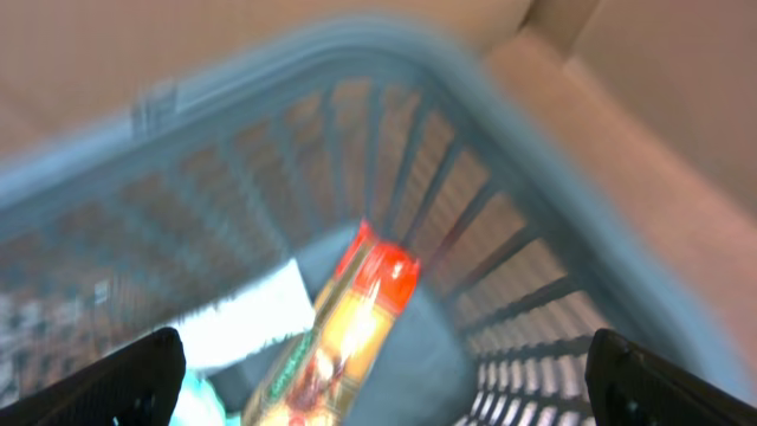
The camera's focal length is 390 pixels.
> How far sideways, vertically and forward or back is the basket at pixel column 350, row 124 from the tool tip?
A. 0.8 in left, 0.3 in up and 8.4 in forward
B. 0.8 in right, 0.3 in up and 8.4 in forward
A. 0.8 in left, 0.3 in up and 8.4 in forward
